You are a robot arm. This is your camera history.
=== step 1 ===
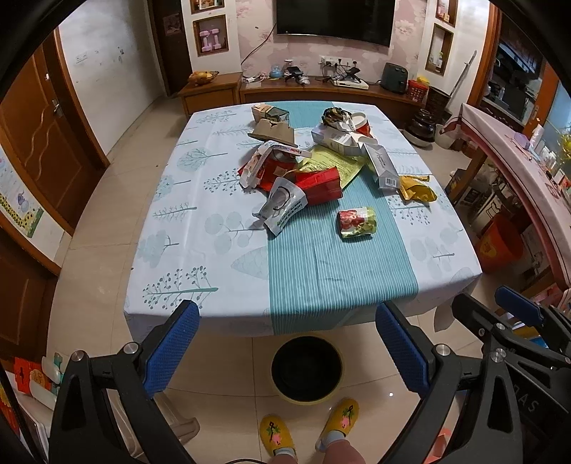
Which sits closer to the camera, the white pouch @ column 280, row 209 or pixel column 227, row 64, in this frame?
the white pouch @ column 280, row 209
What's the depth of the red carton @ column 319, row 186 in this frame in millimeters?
approx. 334 mm
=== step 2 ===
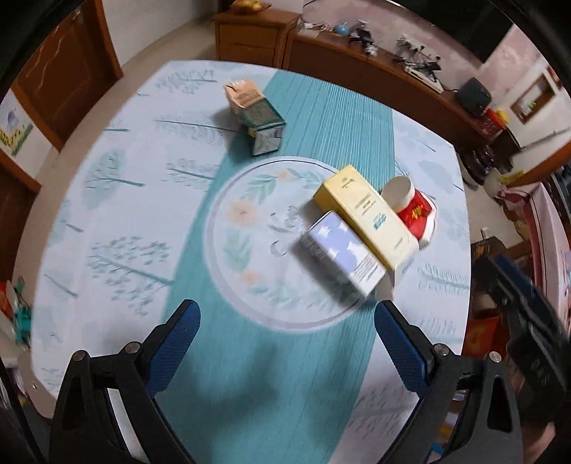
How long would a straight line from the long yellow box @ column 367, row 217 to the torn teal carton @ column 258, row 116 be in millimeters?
approx. 158 mm
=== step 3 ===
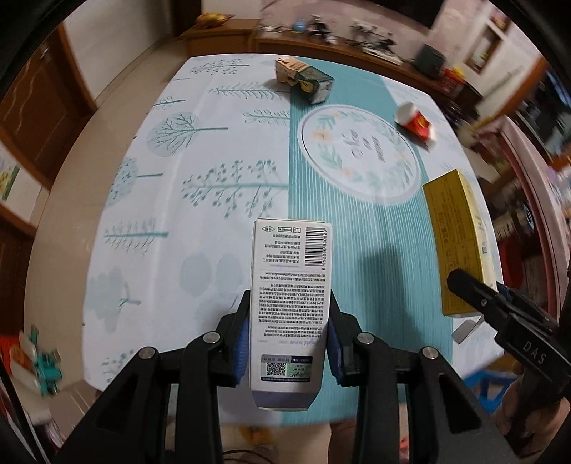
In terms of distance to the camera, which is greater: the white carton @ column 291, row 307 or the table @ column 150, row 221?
the table
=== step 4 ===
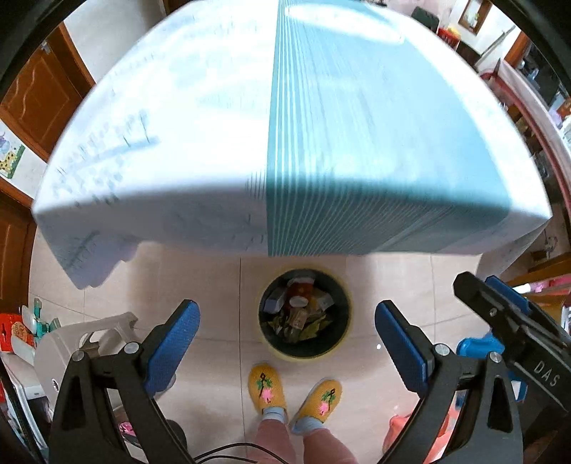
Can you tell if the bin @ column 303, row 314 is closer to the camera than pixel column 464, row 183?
no
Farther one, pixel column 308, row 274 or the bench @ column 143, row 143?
pixel column 308, row 274
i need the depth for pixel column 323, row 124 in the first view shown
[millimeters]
approx. 427 mm
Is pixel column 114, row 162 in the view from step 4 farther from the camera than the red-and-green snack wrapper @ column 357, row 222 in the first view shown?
no
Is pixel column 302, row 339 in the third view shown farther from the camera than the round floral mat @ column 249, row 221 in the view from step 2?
no
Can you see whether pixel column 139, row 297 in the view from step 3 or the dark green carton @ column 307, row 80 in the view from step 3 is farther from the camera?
the dark green carton @ column 307, row 80 in the view from step 3
